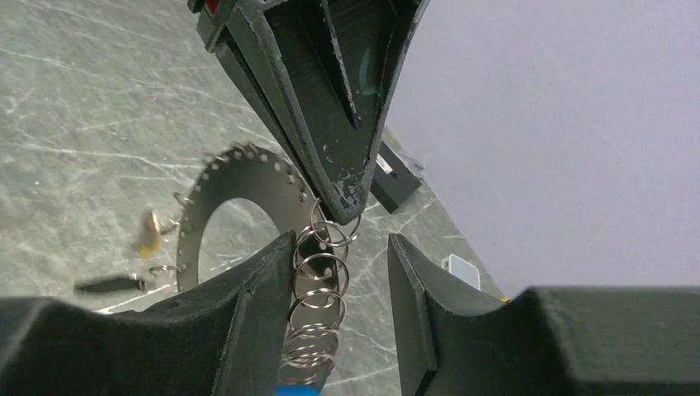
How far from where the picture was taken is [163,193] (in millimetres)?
422

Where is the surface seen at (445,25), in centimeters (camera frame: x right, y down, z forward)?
(16.2, -31.1, 65.0)

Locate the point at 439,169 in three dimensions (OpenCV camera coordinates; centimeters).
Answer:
(16.7, -5.4, 72.0)

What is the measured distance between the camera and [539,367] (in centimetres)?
3.3

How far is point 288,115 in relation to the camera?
0.114 m

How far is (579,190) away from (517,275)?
0.189 metres

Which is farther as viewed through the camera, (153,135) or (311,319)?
(153,135)

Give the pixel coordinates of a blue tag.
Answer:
(298, 388)

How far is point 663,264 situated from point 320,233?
588 millimetres

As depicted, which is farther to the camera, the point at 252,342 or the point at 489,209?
the point at 489,209

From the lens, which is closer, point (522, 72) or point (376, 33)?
point (376, 33)

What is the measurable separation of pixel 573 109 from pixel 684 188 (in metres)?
0.178

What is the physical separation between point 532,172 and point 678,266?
23.4cm

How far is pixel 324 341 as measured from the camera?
150mm

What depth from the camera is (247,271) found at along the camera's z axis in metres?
0.101

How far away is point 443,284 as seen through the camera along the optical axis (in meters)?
0.089

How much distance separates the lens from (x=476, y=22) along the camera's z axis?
611mm

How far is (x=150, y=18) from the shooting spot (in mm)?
561
